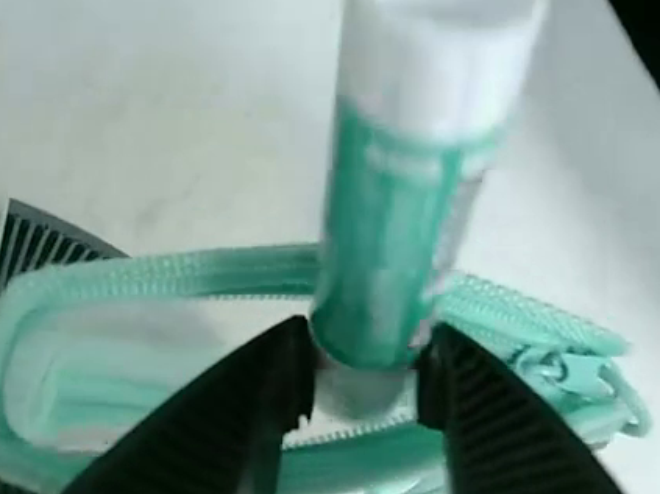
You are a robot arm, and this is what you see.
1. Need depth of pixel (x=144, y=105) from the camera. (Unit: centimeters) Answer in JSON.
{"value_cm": 28}
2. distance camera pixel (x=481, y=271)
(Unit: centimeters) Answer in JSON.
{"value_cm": 31}
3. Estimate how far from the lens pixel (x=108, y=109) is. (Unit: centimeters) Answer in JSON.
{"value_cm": 27}
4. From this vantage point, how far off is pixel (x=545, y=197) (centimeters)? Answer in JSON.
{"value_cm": 33}
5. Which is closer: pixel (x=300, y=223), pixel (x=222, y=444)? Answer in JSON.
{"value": "pixel (x=222, y=444)"}
